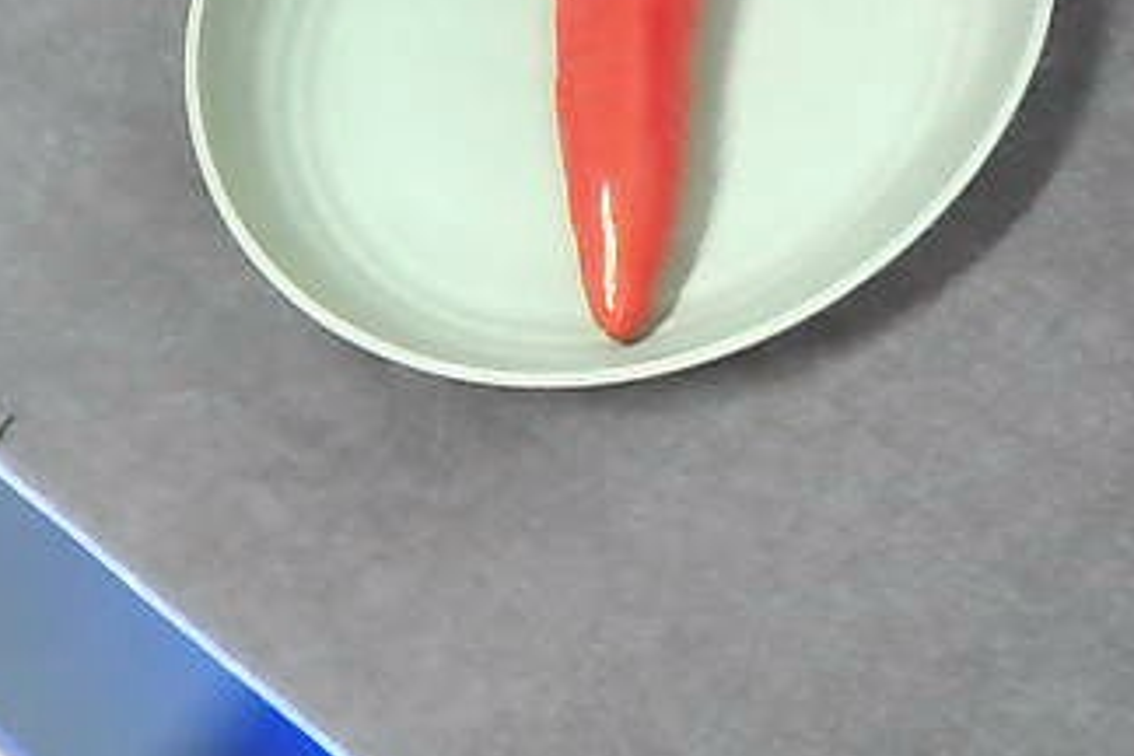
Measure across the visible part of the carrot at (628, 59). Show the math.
True span ~ 3.1 cm
Endpoints: (554, 59), (691, 59)
Span in pixels = 691 - 554 = 137 px
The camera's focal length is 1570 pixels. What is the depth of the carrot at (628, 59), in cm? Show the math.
Distance = focal length * true span / span in pixels = 1570 * 3.1 / 137 = 35.5 cm
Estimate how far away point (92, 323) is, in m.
0.404
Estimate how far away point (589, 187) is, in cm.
35.2
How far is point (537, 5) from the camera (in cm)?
39.2
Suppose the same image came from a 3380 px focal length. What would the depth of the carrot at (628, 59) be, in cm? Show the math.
Distance = focal length * true span / span in pixels = 3380 * 3.1 / 137 = 76.5 cm
